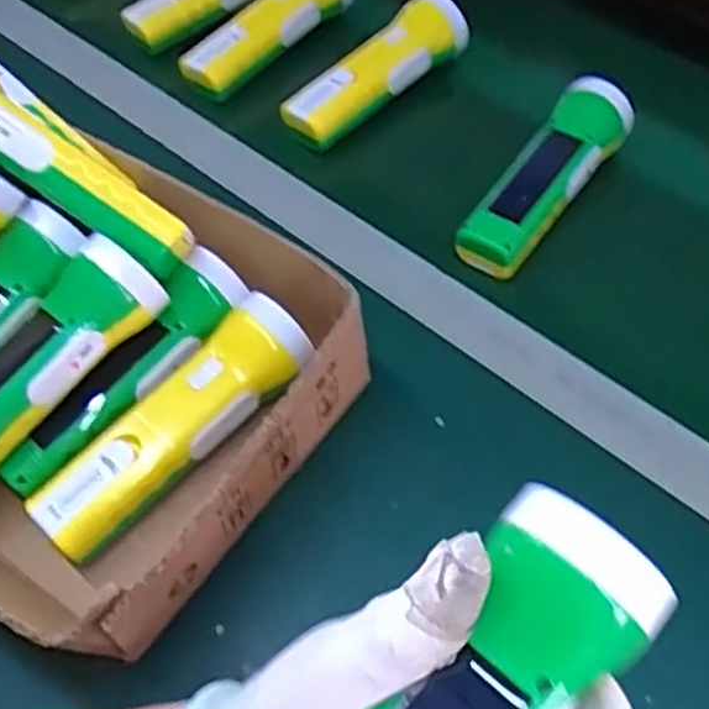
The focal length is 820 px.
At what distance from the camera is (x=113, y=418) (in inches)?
17.75

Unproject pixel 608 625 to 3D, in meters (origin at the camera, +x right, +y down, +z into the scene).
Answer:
(0.072, 0.077, 0.230)

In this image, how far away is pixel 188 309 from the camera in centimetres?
46.9

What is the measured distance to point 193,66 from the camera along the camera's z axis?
668 mm

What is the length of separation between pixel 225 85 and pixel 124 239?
285 millimetres

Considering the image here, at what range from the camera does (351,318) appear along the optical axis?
42.9 cm

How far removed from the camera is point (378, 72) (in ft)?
2.141

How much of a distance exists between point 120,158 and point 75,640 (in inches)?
10.95

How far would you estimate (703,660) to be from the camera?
386 millimetres

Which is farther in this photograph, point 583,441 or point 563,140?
point 563,140

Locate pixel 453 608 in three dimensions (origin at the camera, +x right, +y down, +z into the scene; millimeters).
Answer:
(26, 67, 215)

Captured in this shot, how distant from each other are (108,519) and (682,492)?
30.1cm

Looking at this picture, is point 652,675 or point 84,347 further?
point 84,347

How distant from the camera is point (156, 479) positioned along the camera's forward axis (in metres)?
0.430

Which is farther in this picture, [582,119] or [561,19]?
[561,19]

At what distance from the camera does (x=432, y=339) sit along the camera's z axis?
0.485 metres

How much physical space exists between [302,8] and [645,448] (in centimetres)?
48.1

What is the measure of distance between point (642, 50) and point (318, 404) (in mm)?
535

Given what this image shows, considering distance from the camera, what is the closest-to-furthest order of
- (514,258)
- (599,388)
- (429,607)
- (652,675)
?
(429,607)
(652,675)
(599,388)
(514,258)

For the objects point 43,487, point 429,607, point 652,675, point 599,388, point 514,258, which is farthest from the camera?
point 514,258

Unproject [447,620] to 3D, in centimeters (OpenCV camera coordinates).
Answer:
(2.5, 7.0, 21.6)

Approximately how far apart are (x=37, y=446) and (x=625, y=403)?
32.5 centimetres

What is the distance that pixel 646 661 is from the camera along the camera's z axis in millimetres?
385
